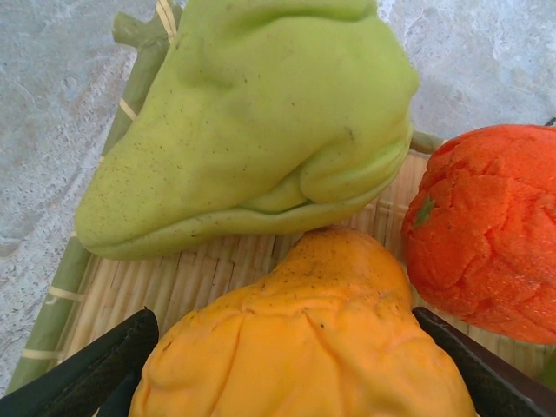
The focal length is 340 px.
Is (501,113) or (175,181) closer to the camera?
(175,181)

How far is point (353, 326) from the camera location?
62mm

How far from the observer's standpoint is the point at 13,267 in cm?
10.6

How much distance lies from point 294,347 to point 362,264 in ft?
0.115

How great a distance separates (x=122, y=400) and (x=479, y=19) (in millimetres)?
227

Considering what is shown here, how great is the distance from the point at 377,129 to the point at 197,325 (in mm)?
51

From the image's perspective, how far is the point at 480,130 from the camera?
9.1 centimetres

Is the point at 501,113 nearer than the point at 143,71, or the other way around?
the point at 143,71

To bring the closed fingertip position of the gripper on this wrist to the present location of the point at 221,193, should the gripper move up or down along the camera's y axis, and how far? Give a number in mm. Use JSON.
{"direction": "up", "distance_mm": 37}

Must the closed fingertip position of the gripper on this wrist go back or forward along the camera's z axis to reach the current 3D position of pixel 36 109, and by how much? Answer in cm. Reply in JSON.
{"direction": "forward", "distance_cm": 2.7}

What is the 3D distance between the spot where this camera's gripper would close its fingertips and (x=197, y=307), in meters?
0.028

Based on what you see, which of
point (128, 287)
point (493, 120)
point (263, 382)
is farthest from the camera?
point (493, 120)

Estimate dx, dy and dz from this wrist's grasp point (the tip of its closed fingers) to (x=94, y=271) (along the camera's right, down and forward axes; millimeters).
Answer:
(-55, -15, 4)

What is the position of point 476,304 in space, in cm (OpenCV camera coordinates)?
(4.9, 2.3, 8.2)

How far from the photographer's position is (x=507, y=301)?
0.254 ft

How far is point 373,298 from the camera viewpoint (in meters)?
0.073

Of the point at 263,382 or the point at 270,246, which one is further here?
the point at 270,246

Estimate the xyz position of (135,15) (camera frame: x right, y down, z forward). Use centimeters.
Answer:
(-6.0, -8.2, 14.2)

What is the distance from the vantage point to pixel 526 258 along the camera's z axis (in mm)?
73

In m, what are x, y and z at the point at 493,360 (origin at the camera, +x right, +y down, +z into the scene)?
(0.041, 0.029, 0.064)

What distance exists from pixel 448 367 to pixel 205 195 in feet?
0.195

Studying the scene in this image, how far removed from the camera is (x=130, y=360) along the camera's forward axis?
8.0cm

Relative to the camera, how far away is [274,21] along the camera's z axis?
0.206ft

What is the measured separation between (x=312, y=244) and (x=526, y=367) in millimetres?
93

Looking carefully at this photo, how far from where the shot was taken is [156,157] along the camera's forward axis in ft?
0.253

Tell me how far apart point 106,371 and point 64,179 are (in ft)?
0.248

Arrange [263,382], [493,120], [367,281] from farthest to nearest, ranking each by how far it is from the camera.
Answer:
[493,120] > [367,281] > [263,382]
